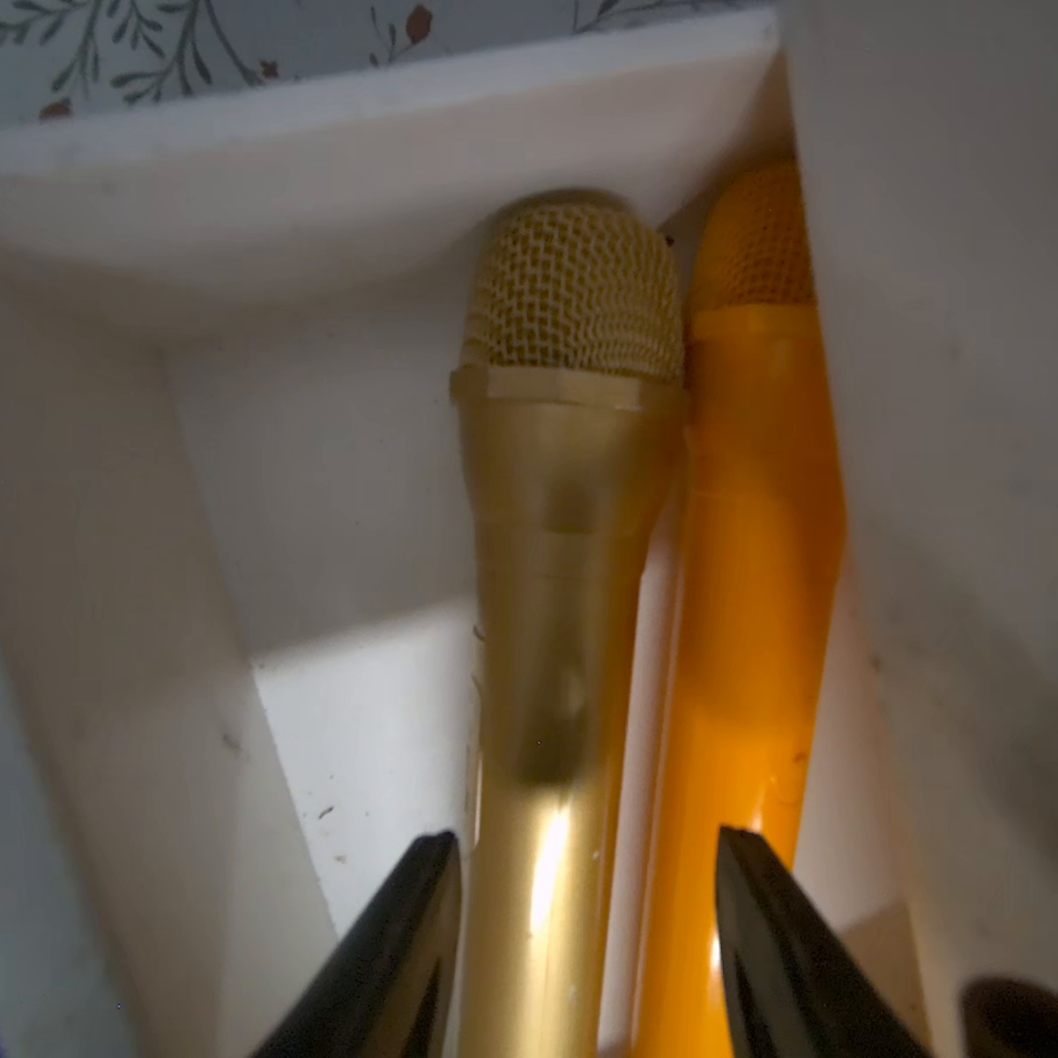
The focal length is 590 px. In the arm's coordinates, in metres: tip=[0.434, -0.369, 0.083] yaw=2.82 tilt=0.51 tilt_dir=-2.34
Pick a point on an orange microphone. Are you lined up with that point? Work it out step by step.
Orange microphone: at (751, 550)
Where the gripper would land: (555, 803)
Gap right in the image: about 0.040 m
Gap up in the image: about 0.046 m
Image right, in the arm's axes = (cos(yaw), sin(yaw)) = (cos(2.82), sin(2.82)) = (-0.949, 0.316)
Image up, in the arm's axes = (-sin(yaw), cos(yaw)) = (-0.316, -0.949)
Move = gap right * image right + gap up * image up = 0.040 * (-0.949, 0.316) + 0.046 * (-0.316, -0.949) = (-0.052, -0.031) m
Target = tip + move = (0.434, -0.369) + (-0.052, -0.031) = (0.382, -0.400) m
Distance to move = sqrt((-0.052)^2 + (-0.031)^2) = 0.061 m
Lined up (within 0.02 m)? 0.061 >= 0.02, so no
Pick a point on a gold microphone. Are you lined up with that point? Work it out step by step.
Gold microphone: at (563, 550)
Where the gripper would land: (555, 803)
Gap right in the image: about 0.000 m
Gap up in the image: about 0.046 m
Image right, in the arm's axes = (cos(yaw), sin(yaw)) = (cos(2.82), sin(2.82)) = (-0.949, 0.316)
Image up, in the arm's axes = (-sin(yaw), cos(yaw)) = (-0.316, -0.949)
Move = gap right * image right + gap up * image up = 0.000 * (-0.949, 0.316) + 0.046 * (-0.316, -0.949) = (-0.015, -0.044) m
Target = tip + move = (0.434, -0.369) + (-0.015, -0.044) = (0.419, -0.413) m
Distance to move = sqrt((-0.015)^2 + (-0.044)^2) = 0.046 m
Lined up (within 0.02 m)? 0.046 >= 0.02, so no
